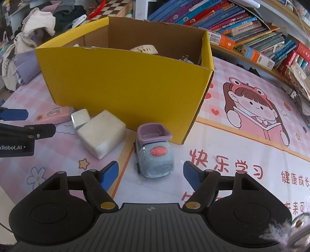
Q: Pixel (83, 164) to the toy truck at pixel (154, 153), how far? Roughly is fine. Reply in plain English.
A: From pixel (83, 164) to the toy truck at pixel (154, 153) it is 0.10 meters.
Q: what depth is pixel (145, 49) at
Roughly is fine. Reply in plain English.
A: Pixel (145, 49) lies at roughly 0.22 meters from the camera.
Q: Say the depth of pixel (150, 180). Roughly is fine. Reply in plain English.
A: The estimated depth of pixel (150, 180) from the camera is 0.17 meters.
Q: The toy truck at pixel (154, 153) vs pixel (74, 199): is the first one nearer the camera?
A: No.
